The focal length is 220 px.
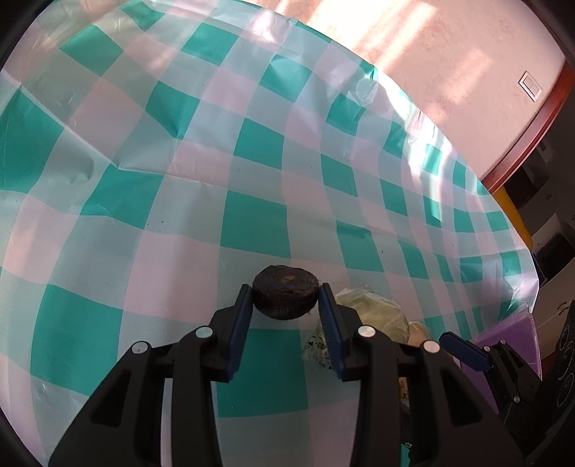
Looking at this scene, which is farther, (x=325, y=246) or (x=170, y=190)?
(x=325, y=246)

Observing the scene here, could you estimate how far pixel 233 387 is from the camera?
9.9 centimetres

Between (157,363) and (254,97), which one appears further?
(254,97)

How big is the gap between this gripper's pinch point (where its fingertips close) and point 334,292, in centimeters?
5.8

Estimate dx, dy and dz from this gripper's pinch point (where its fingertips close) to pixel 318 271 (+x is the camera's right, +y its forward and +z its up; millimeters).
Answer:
(27, 49, 6)

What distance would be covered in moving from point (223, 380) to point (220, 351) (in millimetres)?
11

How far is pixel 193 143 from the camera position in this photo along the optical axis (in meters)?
0.193

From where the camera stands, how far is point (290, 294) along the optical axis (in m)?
0.113

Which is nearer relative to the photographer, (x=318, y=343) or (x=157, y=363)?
(x=157, y=363)

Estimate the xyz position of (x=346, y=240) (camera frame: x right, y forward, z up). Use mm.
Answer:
(61, 220, -4)

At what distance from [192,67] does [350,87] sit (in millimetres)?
222

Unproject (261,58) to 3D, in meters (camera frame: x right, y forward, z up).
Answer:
(-0.033, 0.215, 0.227)

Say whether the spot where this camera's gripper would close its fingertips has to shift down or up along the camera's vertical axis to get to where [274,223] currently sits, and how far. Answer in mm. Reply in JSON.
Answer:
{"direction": "up", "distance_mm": 45}

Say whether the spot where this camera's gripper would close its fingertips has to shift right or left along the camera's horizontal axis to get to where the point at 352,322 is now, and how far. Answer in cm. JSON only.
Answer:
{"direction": "right", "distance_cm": 2.8}

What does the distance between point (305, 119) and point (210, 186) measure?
0.582ft

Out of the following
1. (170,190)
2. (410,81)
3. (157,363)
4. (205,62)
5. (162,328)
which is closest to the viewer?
(157,363)

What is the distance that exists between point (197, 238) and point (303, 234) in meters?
0.093

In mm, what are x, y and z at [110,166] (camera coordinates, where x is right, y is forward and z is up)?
(-144, 131, 57)

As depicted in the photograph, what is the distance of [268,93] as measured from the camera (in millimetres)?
239

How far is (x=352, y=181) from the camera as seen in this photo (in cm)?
29.2

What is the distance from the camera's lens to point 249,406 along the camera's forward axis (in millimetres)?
96

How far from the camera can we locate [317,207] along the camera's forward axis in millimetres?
229

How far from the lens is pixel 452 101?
18.78 inches

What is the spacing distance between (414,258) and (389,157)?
0.176 metres

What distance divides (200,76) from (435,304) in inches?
16.05

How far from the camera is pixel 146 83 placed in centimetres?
14.3

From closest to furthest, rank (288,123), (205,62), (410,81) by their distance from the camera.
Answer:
1. (205,62)
2. (288,123)
3. (410,81)
